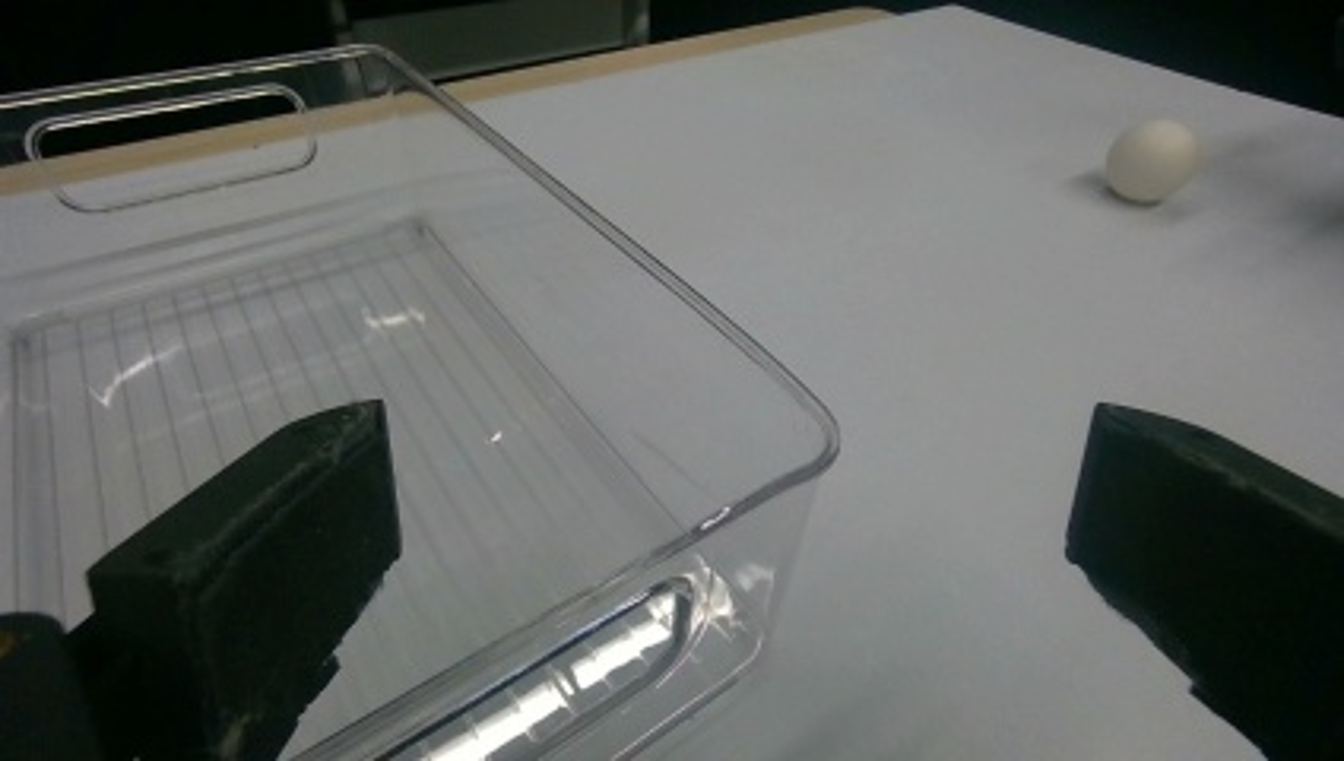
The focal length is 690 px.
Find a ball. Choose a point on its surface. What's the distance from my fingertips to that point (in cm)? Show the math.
Where the fingertips would meet: pixel (730, 426), depth: about 11.4 cm
Ball: pixel (1152, 156), depth: about 34.2 cm
Forward = object depth - fingertip depth = 34.2 - 11.4 = 22.8 cm
Right of the fingertips: about 23.1 cm
Down from the fingertips: about -12.0 cm
Total distance = sqrt(forward^2 + right^2 + down^2) = sqrt(22.8^2 + 23.1^2 + (-12.0)^2) = 34.6 cm
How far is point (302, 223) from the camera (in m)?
0.326
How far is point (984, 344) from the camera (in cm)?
27.9
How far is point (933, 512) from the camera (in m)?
0.215
